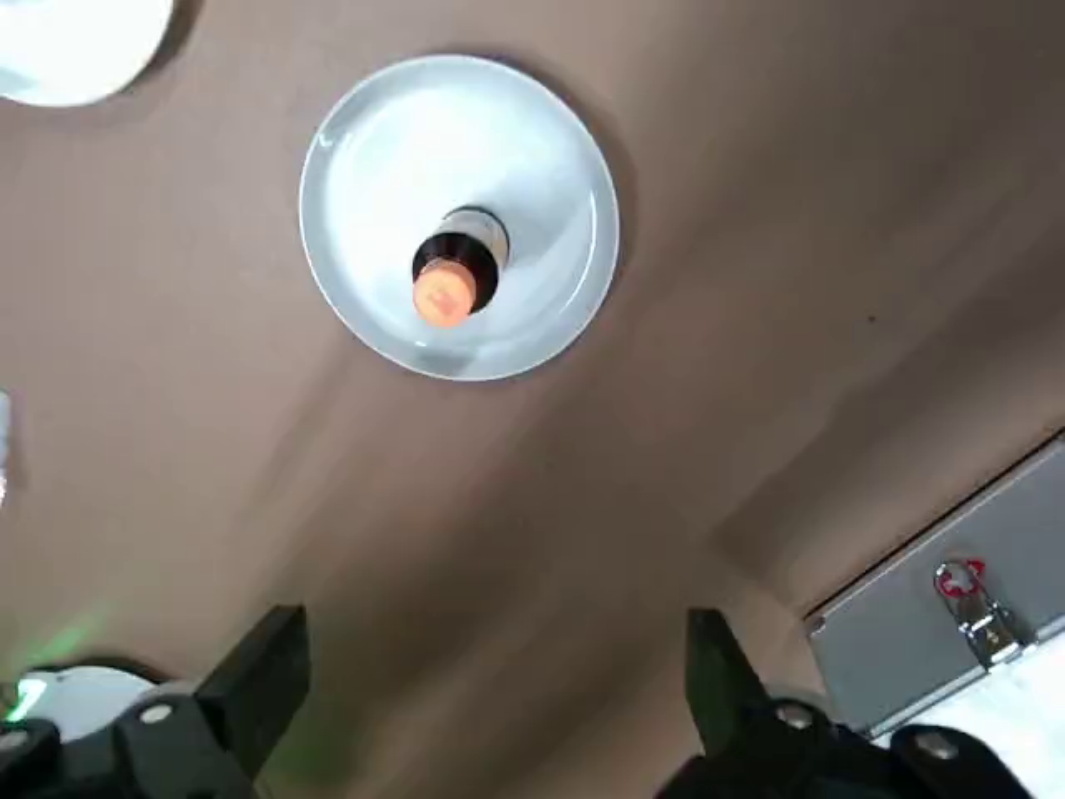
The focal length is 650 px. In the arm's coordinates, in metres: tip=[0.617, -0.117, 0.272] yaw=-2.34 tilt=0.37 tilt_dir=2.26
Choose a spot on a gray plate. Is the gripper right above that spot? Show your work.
Gray plate: at (533, 183)
Going straight down, the gripper lands at: (547, 279)
Error right in the picture ≈ -0.008 m
Error up in the picture ≈ 0.057 m
Picture right, in the arm's axes = (cos(yaw), sin(yaw)) = (cos(-2.34), sin(-2.34)) = (-0.696, -0.718)
Picture up, in the arm's axes = (-sin(yaw), cos(yaw)) = (0.718, -0.696)
Move = error right × picture right + error up × picture up = -0.008 × (-0.696, -0.718) + 0.057 × (0.718, -0.696) = (0.046, -0.034) m
New position = tip + move = (0.617, -0.117) + (0.046, -0.034) = (0.663, -0.151) m
Length of the move = √(0.046² + (-0.034)²) = 0.057 m
Lined up (within 0.02 m)? 0.057 ≥ 0.02, so no
